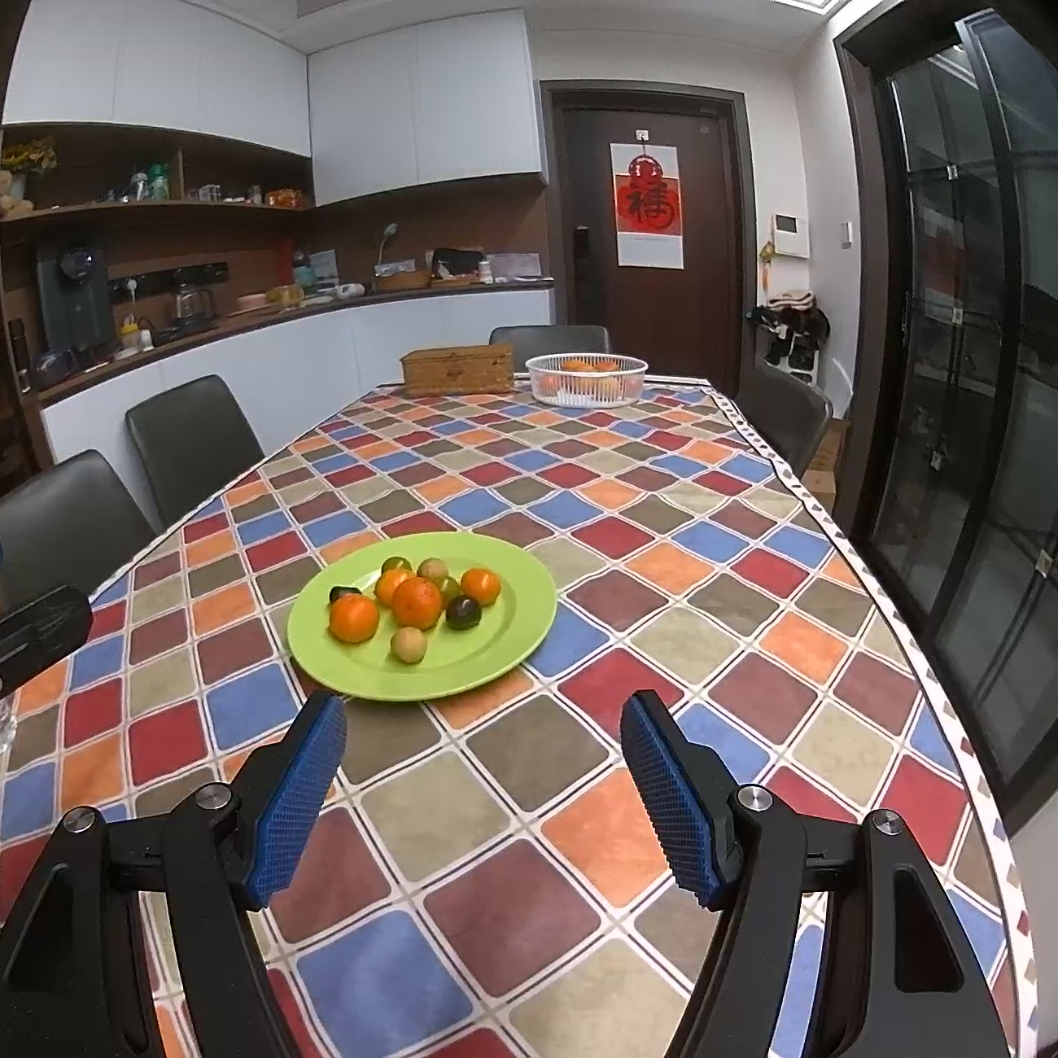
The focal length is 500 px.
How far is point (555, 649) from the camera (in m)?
0.376
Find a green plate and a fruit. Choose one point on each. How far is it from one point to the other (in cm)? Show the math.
Green plate: at (469, 659), depth ≈ 35.9 cm
Fruit: at (351, 618), depth ≈ 37.5 cm
Difference across the image ≈ 9.4 cm
Depth difference = 37.5 - 35.9 = 1.6 cm
Total distance = √(difference across the image² + depth difference²) = √(9.4² + 1.6²) = 9.5 cm
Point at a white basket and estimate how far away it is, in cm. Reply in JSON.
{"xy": [559, 387], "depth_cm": 94.3}
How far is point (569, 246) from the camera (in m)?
2.060
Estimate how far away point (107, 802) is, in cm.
25.1
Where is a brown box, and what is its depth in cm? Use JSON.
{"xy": [469, 369], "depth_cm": 108.8}
